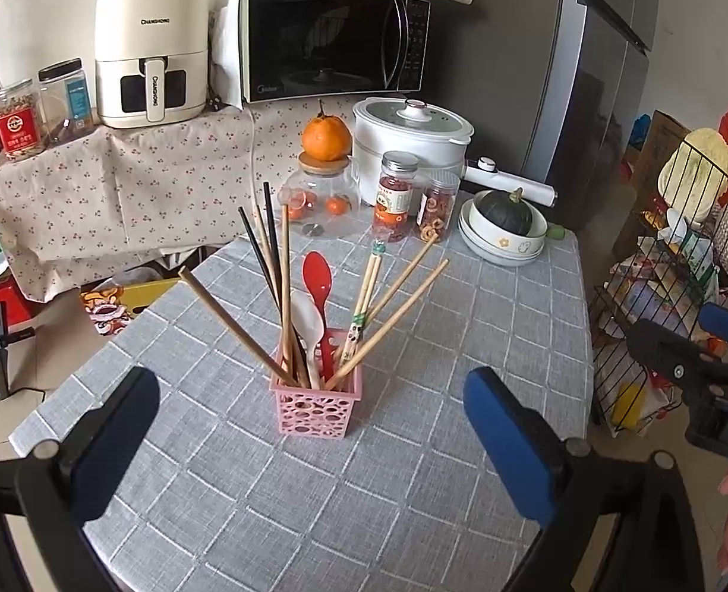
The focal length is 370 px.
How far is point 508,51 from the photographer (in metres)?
0.71

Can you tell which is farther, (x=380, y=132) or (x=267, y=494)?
(x=380, y=132)

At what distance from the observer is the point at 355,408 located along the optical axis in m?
0.39

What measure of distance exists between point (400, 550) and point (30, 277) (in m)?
0.78

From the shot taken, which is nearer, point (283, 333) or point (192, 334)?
point (283, 333)

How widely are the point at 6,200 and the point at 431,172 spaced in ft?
2.58

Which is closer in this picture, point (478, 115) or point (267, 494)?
point (267, 494)

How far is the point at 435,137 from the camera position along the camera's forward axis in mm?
557

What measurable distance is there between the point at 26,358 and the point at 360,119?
2.943ft

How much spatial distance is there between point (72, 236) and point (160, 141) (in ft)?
0.86

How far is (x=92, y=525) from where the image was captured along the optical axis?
229 mm

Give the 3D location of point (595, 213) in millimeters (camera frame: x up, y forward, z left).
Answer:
(325, 1328, -1018)

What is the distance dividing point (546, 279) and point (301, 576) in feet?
1.93

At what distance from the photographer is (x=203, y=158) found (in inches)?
25.27

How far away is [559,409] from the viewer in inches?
16.52

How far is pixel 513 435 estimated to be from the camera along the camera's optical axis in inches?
3.43

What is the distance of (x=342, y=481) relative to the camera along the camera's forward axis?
0.33 metres

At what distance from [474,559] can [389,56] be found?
2.944 feet

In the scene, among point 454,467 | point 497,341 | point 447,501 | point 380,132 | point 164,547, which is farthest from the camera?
point 380,132

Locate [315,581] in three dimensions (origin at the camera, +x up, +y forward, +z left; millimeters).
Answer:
(-258, 253, 31)

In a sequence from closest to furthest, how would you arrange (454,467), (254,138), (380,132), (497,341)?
(454,467), (497,341), (380,132), (254,138)

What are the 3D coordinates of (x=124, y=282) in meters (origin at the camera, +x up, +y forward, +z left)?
(0.020, 0.610, 0.469)

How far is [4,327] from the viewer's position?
494mm
